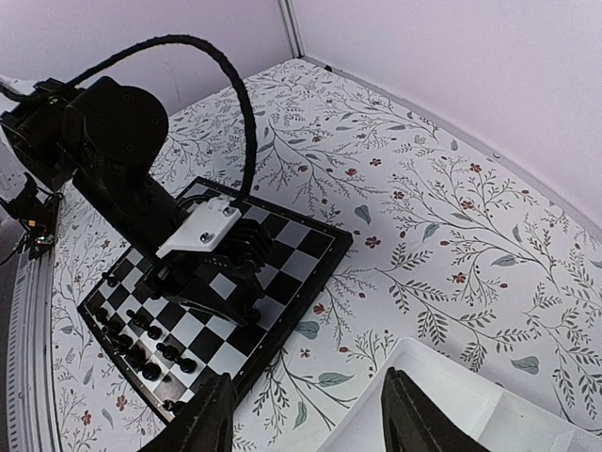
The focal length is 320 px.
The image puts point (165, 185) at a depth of 53.4 centimeters.
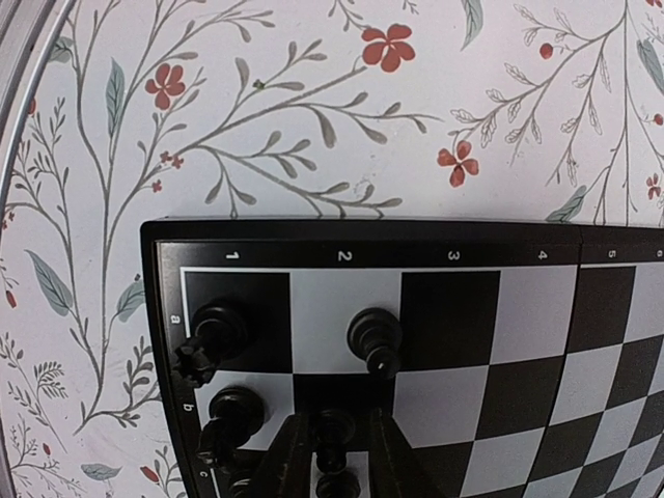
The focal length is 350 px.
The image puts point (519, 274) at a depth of 10.0 centimeters.
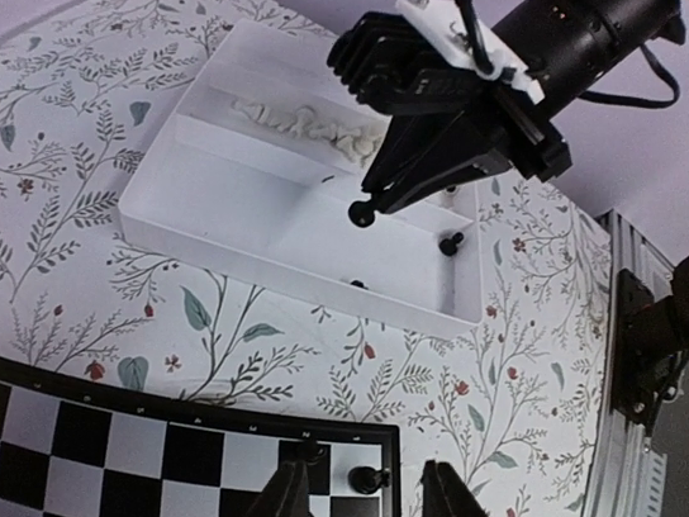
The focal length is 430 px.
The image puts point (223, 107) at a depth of 35.5 centimeters.
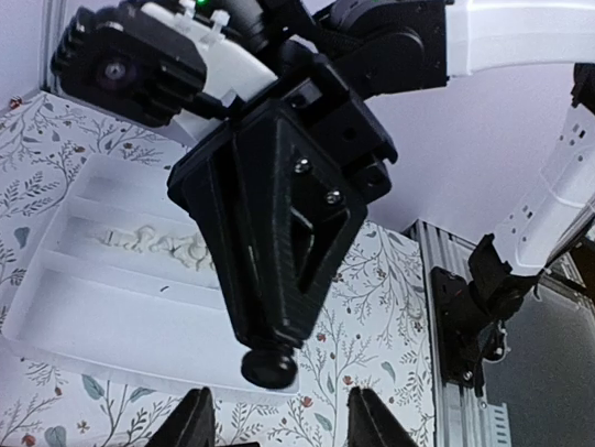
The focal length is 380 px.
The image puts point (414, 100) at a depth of 53.2 centimeters.
